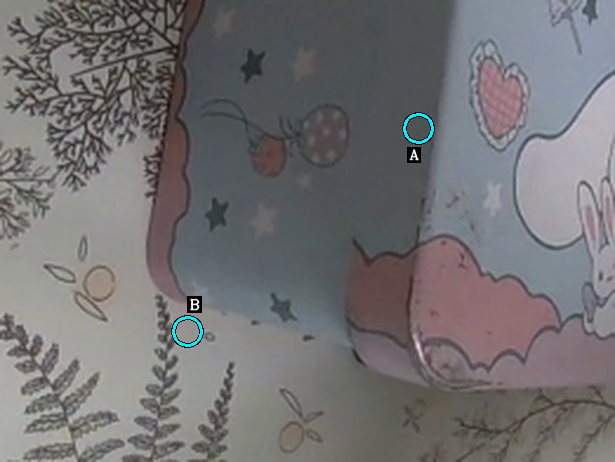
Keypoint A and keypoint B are 8.6 centimetres apart.
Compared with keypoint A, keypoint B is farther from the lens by 6.1 centimetres.
